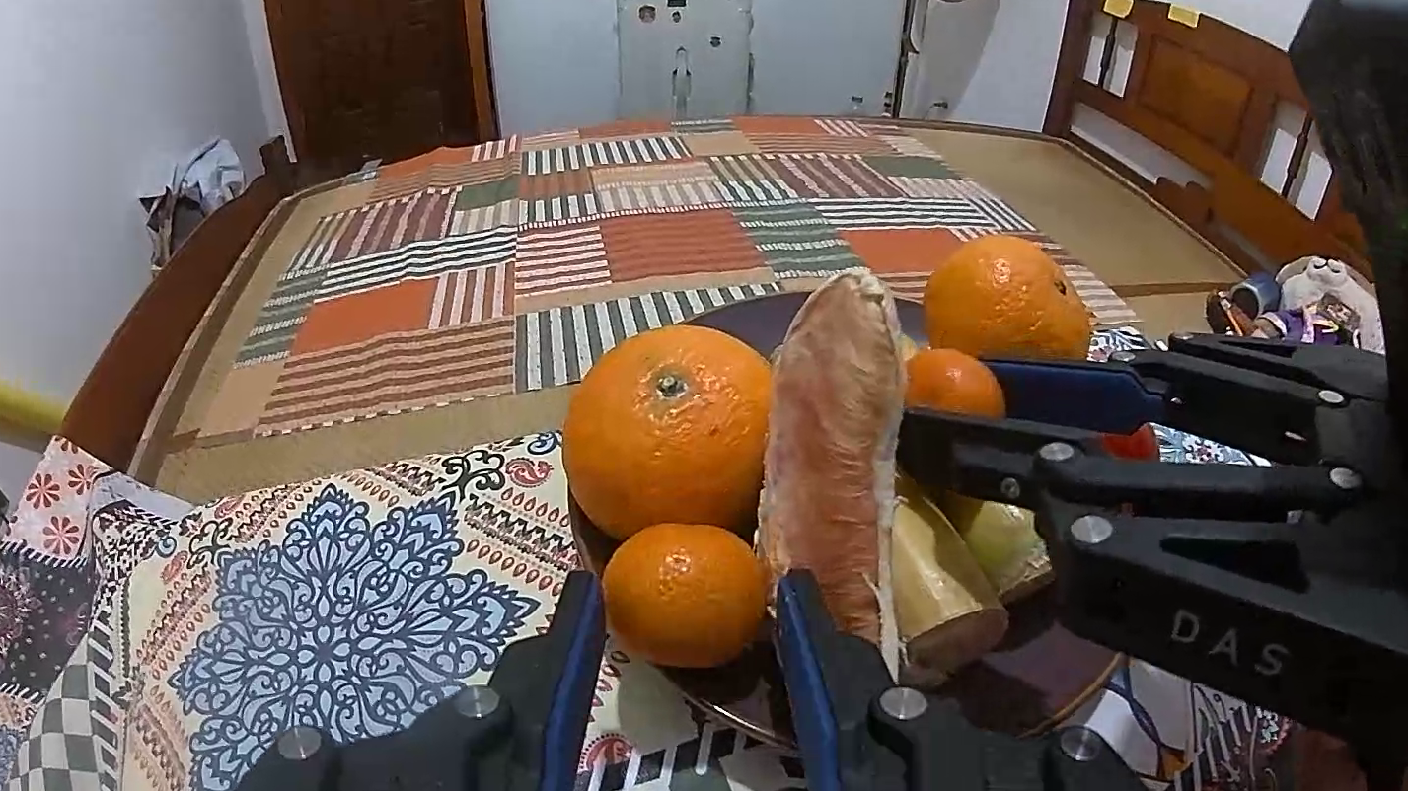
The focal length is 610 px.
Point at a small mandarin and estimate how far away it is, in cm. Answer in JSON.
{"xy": [685, 594], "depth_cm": 12.1}
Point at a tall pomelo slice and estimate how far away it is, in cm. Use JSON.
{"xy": [838, 470], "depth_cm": 11.8}
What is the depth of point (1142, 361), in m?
0.128
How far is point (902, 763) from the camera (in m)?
0.069
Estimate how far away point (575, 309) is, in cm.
61.8
